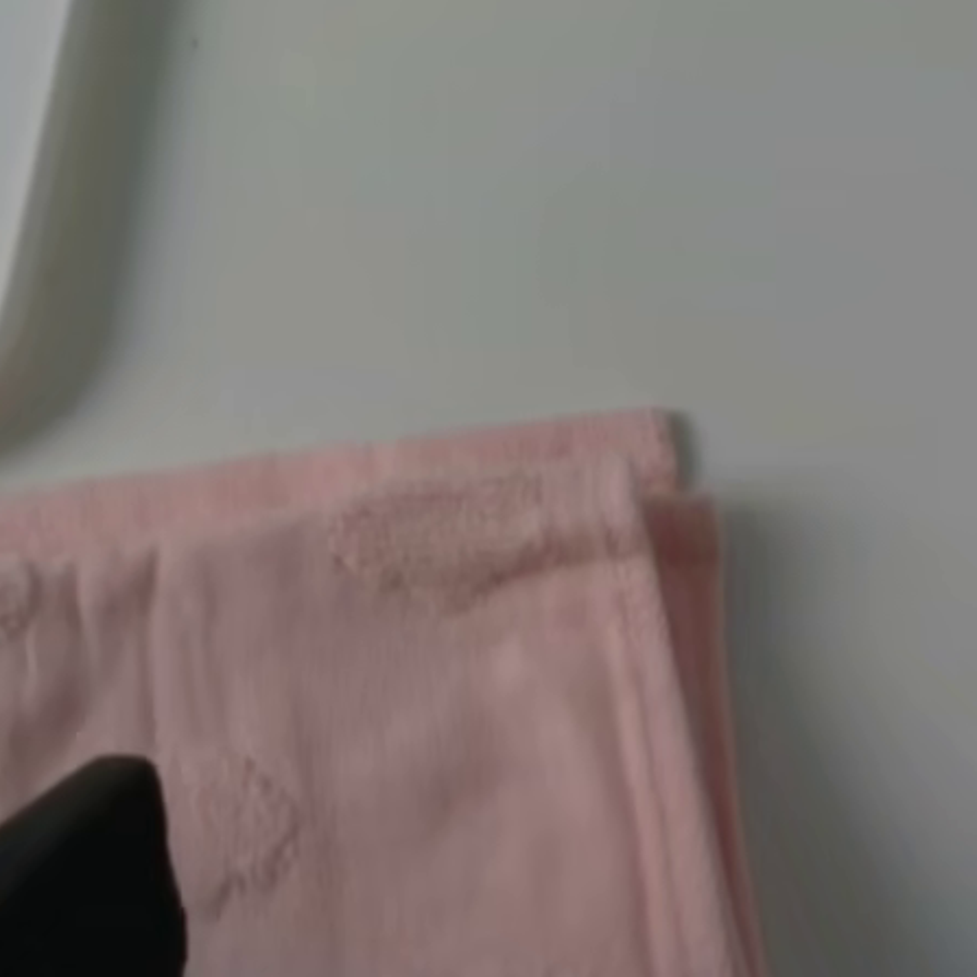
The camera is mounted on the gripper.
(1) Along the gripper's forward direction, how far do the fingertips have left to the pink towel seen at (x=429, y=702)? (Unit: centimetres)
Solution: The pink towel seen at (x=429, y=702): 9.0 cm.
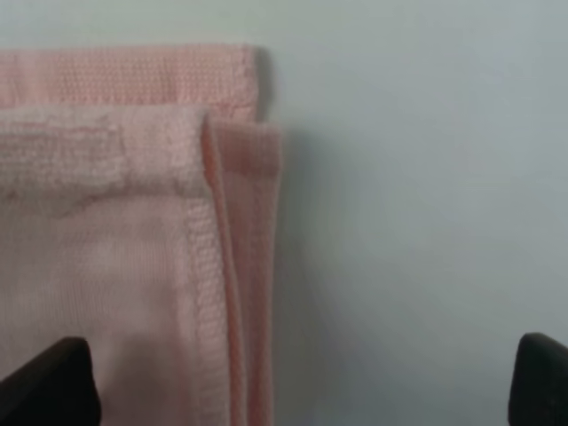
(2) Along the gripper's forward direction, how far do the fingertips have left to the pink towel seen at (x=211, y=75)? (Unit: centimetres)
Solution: The pink towel seen at (x=211, y=75): 4.7 cm.
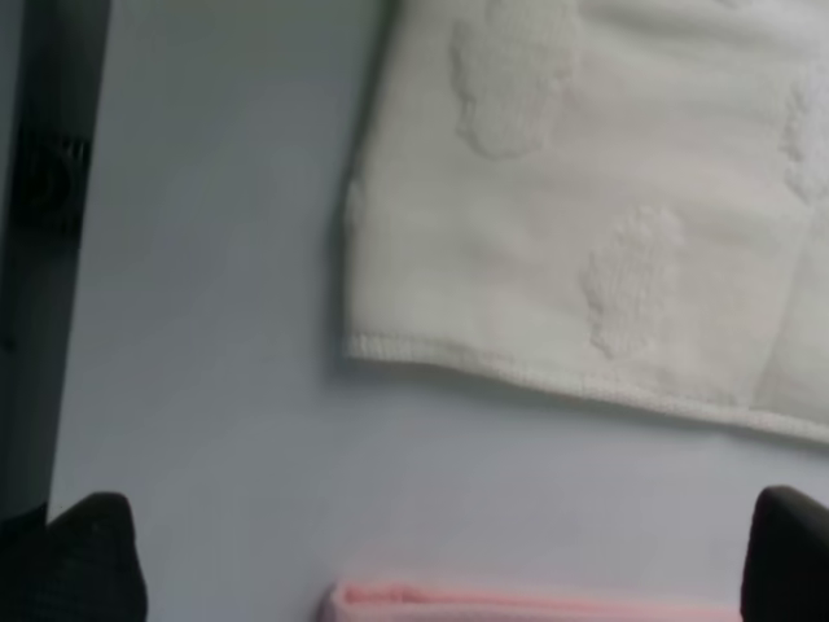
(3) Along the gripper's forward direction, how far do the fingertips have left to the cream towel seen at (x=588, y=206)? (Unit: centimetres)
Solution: The cream towel seen at (x=588, y=206): 9.4 cm.
